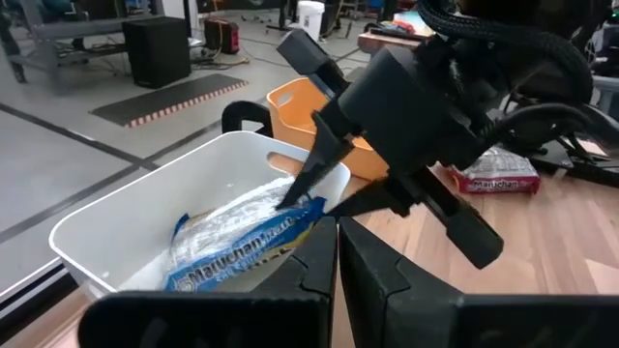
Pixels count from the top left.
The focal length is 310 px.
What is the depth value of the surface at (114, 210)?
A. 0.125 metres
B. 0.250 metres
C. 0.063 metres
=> B.
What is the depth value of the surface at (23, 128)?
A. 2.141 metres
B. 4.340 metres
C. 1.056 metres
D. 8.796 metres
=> A.
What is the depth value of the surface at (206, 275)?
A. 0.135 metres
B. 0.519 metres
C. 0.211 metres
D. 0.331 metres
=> C.
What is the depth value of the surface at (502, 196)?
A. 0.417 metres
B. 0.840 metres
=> A.
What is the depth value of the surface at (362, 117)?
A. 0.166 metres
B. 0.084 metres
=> A.
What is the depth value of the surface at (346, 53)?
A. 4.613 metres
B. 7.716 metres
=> A.
